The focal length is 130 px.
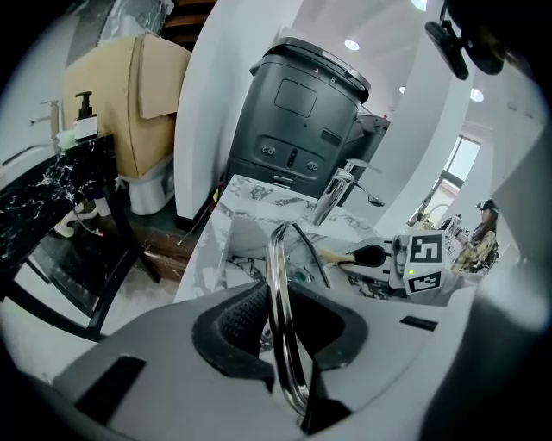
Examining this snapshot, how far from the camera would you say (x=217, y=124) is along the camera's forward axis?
60.7cm

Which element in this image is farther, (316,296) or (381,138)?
(381,138)

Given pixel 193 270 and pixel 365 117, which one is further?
pixel 365 117

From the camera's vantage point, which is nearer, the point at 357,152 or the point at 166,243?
the point at 166,243

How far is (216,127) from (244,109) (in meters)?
0.220

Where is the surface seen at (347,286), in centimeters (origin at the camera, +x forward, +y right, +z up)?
(36.6, 23.6, -22.0)

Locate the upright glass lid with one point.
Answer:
(276, 276)

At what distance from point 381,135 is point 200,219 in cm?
127.4

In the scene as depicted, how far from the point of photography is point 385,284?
172 millimetres

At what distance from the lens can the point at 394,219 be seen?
1.476 ft

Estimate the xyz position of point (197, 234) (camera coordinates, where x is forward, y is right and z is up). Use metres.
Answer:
(0.730, -0.474, -0.094)

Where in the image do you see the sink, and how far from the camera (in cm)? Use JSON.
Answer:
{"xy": [243, 226], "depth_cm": 27.2}

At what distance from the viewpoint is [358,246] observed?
24.6 cm

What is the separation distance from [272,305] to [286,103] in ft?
2.157

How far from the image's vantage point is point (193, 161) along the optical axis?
49.8 centimetres

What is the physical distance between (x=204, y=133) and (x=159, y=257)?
2.188 ft

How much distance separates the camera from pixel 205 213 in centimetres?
78.6

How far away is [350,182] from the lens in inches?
9.79

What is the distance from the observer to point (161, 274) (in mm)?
591
